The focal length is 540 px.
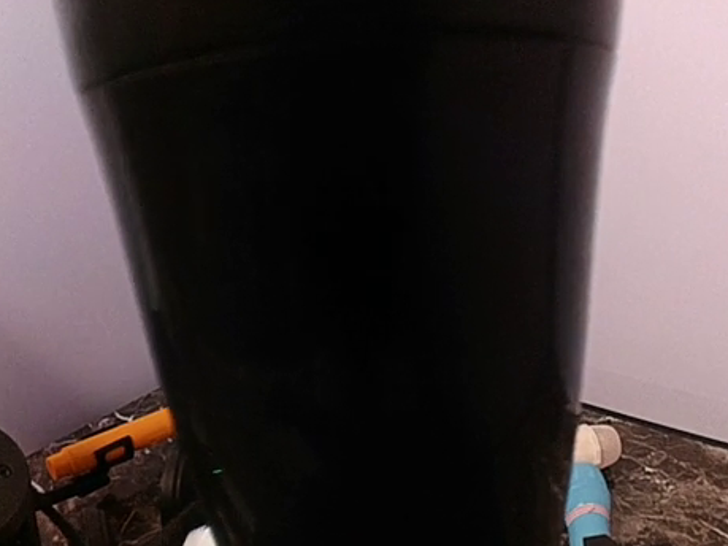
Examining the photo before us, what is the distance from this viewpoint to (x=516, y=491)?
5.9 cm

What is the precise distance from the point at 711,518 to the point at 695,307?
0.700 ft

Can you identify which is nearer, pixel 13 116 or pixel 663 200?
pixel 663 200

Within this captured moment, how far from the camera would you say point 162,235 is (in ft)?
0.170

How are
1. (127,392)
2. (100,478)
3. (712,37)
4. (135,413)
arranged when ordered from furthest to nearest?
1. (127,392)
2. (135,413)
3. (100,478)
4. (712,37)

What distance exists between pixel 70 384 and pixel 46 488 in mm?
181

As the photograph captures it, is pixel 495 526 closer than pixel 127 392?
Yes

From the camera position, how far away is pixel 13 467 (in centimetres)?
15.2

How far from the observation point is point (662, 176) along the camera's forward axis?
47.0 centimetres

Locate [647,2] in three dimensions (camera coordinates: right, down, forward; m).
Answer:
(0.262, -0.257, 0.419)

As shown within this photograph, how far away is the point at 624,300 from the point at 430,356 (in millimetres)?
559

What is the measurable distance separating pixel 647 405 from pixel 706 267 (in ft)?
0.601

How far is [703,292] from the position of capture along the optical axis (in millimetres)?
472

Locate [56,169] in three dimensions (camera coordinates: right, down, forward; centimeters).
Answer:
(-40.8, -13.8, 63.5)

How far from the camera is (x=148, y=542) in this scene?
1.499 feet

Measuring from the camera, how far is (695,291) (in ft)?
1.569

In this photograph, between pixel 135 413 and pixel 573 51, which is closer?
pixel 573 51

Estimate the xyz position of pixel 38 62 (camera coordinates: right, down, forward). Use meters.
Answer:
(-0.426, -0.272, 0.588)

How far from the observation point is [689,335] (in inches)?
19.48

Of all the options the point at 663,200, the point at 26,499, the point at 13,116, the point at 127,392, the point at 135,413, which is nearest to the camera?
the point at 26,499

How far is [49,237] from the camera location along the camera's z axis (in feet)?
2.108

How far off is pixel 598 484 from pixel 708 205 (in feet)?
0.922
